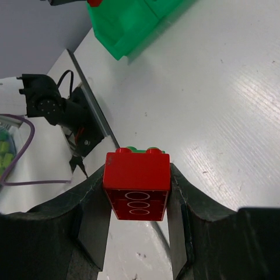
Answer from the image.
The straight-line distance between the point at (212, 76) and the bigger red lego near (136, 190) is three hundred six millimetres.
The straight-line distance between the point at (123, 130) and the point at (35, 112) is one hundred seventy-six millimetres.
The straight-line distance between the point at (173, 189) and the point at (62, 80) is six hundred sixty-one millimetres.
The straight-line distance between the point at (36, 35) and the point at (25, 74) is two hundred eighty-one millimetres.
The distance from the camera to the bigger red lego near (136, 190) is one hundred eight millimetres.
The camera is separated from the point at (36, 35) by six hundred sixty-six millimetres.
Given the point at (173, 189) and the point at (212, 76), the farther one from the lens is the point at (212, 76).
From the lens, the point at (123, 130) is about four hundred sixty-five millimetres away.
